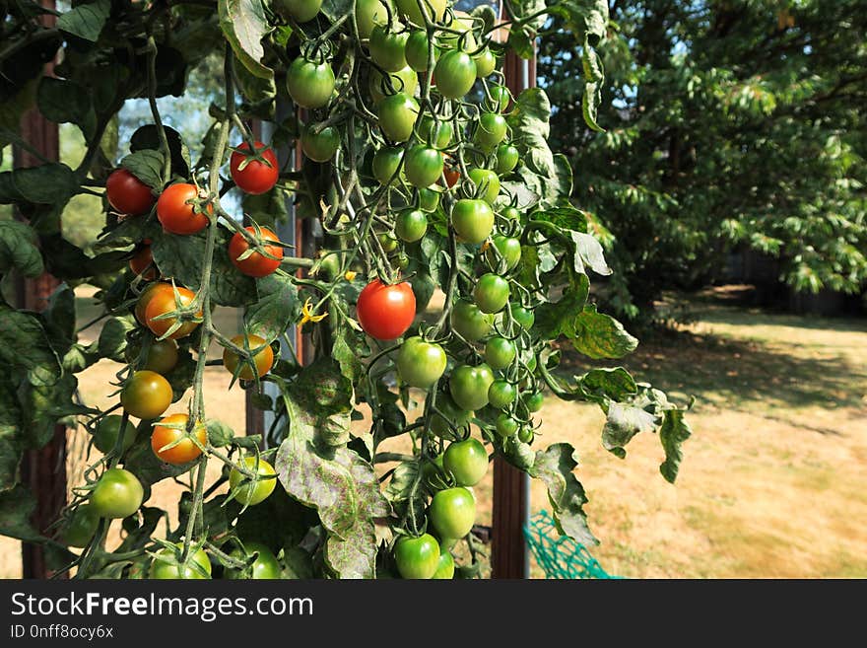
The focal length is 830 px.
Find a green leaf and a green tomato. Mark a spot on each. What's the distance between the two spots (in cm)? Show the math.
Green leaf: at (330, 470), depth: about 42.9 cm
Green tomato: at (179, 569), depth: about 38.1 cm
Difference across the image: about 7.3 cm
Depth difference = 42.9 - 38.1 = 4.8 cm
Straight-line distance = sqrt(difference across the image^2 + depth difference^2) = sqrt(7.3^2 + 4.8^2) = 8.7 cm
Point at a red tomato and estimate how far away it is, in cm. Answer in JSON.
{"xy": [386, 309], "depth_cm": 44.5}
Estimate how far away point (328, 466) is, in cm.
43.1
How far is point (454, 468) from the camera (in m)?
0.467
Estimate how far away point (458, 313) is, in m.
0.472
